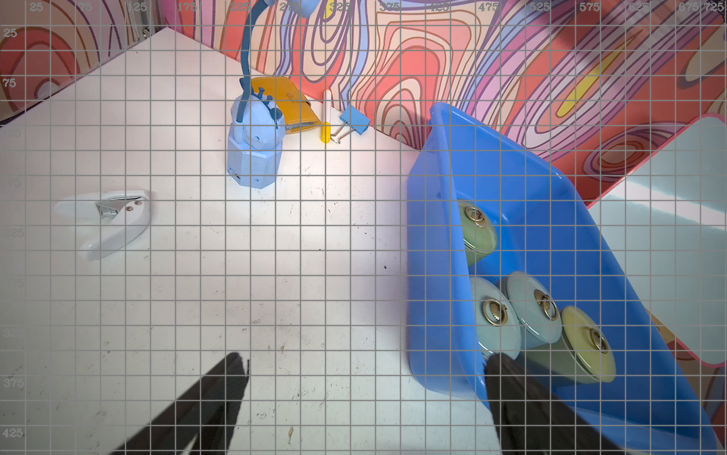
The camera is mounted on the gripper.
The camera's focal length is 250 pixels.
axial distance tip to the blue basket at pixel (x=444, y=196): 19.2 cm.
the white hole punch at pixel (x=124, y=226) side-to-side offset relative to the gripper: 20.8 cm to the left.
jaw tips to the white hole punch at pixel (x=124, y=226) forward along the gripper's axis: 13.3 cm.
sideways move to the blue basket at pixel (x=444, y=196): 8.5 cm to the right.
